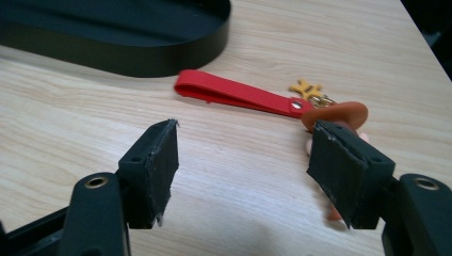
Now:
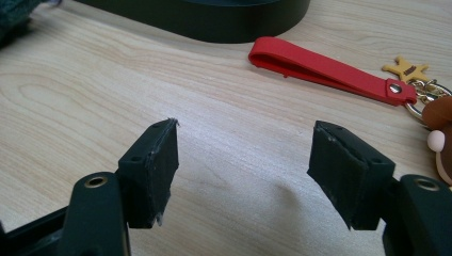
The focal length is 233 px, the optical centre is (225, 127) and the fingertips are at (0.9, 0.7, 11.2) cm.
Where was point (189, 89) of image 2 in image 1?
[119, 121]
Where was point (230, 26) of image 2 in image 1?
[156, 62]
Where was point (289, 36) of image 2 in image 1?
[210, 68]
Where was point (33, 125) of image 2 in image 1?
out of view
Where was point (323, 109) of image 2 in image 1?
[240, 127]
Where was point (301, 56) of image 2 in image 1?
[220, 84]
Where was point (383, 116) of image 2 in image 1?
[289, 128]
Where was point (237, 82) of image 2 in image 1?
[164, 111]
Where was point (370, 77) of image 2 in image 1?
[277, 97]
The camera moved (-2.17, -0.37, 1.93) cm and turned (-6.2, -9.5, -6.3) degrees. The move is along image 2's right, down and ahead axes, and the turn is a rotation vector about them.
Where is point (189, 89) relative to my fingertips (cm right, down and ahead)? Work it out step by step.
In image 1: (119, 121)
Lens distortion: small
Without the rotation = (119, 121) rotated by (6.2, 9.5, 6.3) degrees = (164, 88)
Disparity in x = 164 - 189 = -25 px
Pixels from centre = 164 - 225 = -61 px
Depth = (focal length × move right - pixels from centre × move ahead) / disparity = (233 × (-2.17) - (-61) × 1.93) / (-25) = (-505.61 - (-117.73)) / (-25) = -387.88 / (-25) = 15.5 cm
Right of the camera = (x - centre x) × depth / focal length = (189 - 225) × 15.5 / 233 = -2.4 cm
Down from the camera = (y - centre y) × depth / focal length = (89 - 127) × 15.5 / 233 = -2.5 cm
From the fingertips = (right, down, depth) - fingertips = (-2.4, -2.5, 15.5) - (0.9, 0.7, 11.2) = (-3.3, -3.2, 4.3) cm
Is that point where the fingertips would close? no
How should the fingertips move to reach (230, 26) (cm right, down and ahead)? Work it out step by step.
In image 1: (156, 62)
Lens distortion: small
Without the rotation = (156, 62) rotated by (6.2, 9.5, 6.3) degrees = (203, 31)
Disparity in x = 203 - 230 = -27 px
Pixels from centre = 203 - 225 = -22 px
Depth = (focal length × move right - pixels from centre × move ahead) / disparity = (233 × (-2.17) - (-22) × 1.93) / (-27) = (-505.61 - (-42.46)) / (-27) = -463.15 / (-27) = 17.2 cm
Right of the camera = (x - centre x) × depth / focal length = (230 - 225) × 17.2 / 233 = 0.4 cm
Down from the camera = (y - centre y) × depth / focal length = (26 - 127) × 17.2 / 233 = -7.5 cm
From the fingertips = (right, down, depth) - fingertips = (0.4, -7.5, 17.2) - (0.9, 0.7, 11.2) = (-0.5, -8.2, 6.0) cm
Is that point where the fingertips would close? no
